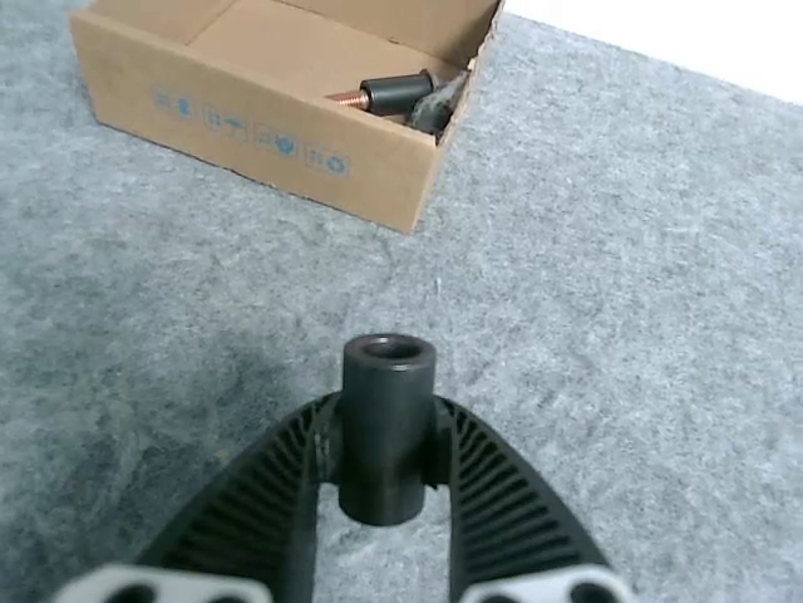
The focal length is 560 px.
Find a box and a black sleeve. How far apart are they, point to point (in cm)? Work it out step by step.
Box: pixel (227, 102), depth ≈ 22.3 cm
Black sleeve: pixel (390, 378), depth ≈ 11.1 cm
Offset across the image ≈ 11.6 cm
Depth offset = 22.3 - 11.1 = 11.2 cm
Distance = √(offset across the image² + depth offset²) = √(11.6² + 11.2²) = 16.1 cm
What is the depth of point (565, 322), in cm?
23.9
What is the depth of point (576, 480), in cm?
19.7
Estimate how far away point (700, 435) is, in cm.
21.8
